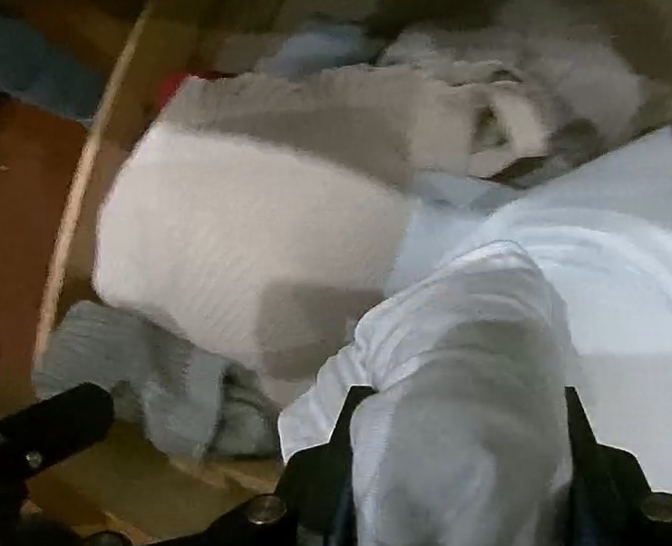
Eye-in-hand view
If I'm looking through this camera, how far away is the point at column 306, row 111?
=> 20.3 centimeters
Tell me the distance from the camera to the point at column 312, row 291.
=> 20.4 centimeters
Tell me the distance from the viewpoint to the point at column 149, row 395.
=> 20.3 centimeters
I want the one farther from the camera, the point at column 563, row 268 or the point at column 121, row 120.
=> the point at column 121, row 120
Along the viewing direction, how far away is the point at column 2, row 110?
=> 90.1 centimeters
Estimate how far from the lens the point at column 4, row 336 is.
=> 77.3 centimeters
